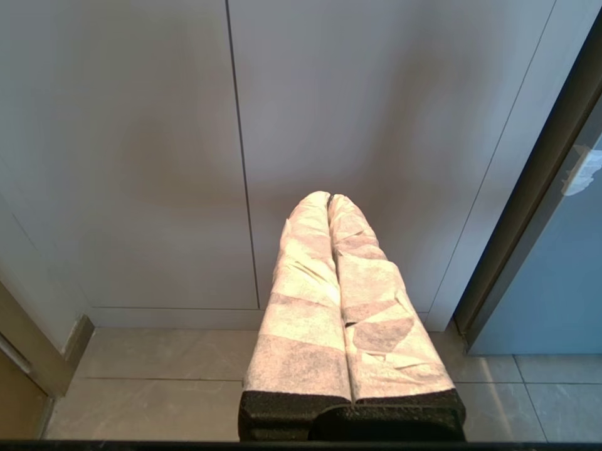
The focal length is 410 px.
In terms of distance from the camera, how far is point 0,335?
780 millimetres

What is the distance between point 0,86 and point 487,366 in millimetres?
1219

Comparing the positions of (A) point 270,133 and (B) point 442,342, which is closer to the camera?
(A) point 270,133

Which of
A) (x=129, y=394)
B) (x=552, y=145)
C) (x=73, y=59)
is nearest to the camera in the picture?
(x=73, y=59)

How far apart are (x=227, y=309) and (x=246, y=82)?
0.633m

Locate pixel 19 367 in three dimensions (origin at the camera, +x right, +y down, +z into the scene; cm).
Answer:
(-58.4, 29.4, 84.5)

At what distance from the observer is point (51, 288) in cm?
94.4

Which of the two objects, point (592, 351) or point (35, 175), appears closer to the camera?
point (35, 175)

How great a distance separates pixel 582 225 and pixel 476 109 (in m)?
0.306

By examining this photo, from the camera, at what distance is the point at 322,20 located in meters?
0.582

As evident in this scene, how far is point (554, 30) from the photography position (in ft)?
1.994

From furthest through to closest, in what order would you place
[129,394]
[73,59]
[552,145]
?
1. [129,394]
2. [552,145]
3. [73,59]

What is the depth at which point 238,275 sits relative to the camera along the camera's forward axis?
0.981 metres

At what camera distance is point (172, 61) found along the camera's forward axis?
24.14 inches

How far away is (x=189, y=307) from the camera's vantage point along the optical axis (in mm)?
1075

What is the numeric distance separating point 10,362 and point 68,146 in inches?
18.44

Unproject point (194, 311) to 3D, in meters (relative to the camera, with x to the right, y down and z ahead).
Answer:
(-0.282, 0.222, 1.085)

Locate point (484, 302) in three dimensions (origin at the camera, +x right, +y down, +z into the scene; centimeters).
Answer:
(43.6, 18.5, 101.3)

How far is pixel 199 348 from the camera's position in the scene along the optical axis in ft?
3.651

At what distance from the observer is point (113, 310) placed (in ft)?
3.525

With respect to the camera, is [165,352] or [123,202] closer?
[123,202]

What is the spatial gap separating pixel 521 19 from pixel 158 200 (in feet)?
2.180

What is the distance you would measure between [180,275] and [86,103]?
17.76 inches
